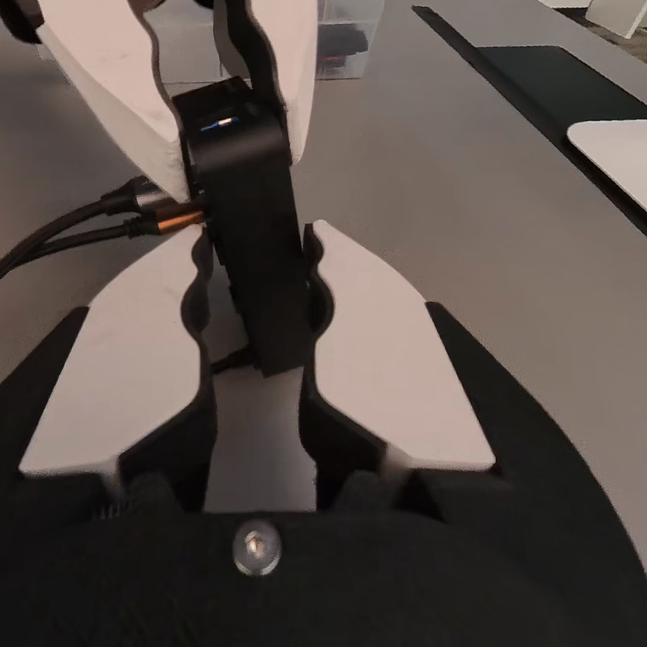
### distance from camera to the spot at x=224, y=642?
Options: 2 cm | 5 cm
5 cm

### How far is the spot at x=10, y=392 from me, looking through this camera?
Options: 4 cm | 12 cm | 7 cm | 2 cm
7 cm

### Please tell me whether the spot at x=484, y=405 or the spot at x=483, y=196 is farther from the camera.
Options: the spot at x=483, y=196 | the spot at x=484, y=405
the spot at x=483, y=196

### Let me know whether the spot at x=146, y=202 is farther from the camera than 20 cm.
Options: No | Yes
No

